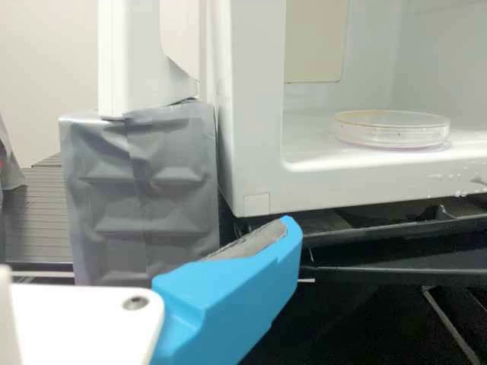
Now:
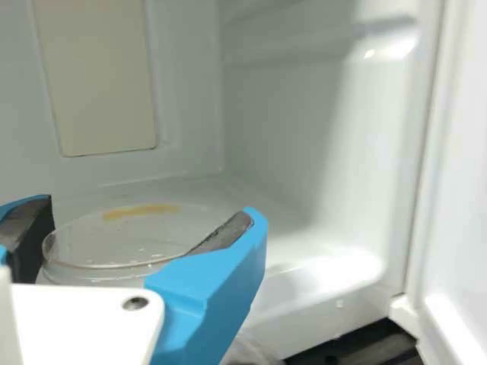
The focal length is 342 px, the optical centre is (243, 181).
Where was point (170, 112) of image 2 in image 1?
[355, 51]
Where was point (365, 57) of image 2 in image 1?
out of view
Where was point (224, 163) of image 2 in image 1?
[389, 98]
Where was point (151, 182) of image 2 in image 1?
[331, 108]
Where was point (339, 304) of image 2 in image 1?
out of view
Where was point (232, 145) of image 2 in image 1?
[402, 81]
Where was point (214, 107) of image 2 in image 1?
[389, 49]
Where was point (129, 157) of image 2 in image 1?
[319, 86]
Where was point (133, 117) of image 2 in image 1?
[328, 54]
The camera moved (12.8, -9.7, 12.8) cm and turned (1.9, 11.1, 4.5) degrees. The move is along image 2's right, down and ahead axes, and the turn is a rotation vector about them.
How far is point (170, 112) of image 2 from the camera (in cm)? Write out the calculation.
Same point in image 1: (355, 51)
Lens distortion: small
Without the rotation = (355, 51) rotated by (-1.9, -11.1, -4.5) degrees = (275, 63)
Shift in x = 275 − 170 = 105 px
Pixels from centre = 275 − 243 = 32 px
Depth = (focal length × move right − pixels from centre × move ahead) / shift = (342 × 12.8 − 32 × 12.8) / 105 = (4377.6 − 409.6) / 105 = 3968 / 105 = 37.8 cm
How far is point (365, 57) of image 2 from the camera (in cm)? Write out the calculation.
Same point in image 1: out of view, so can't triangulate
Depth ≈ 20.6 cm
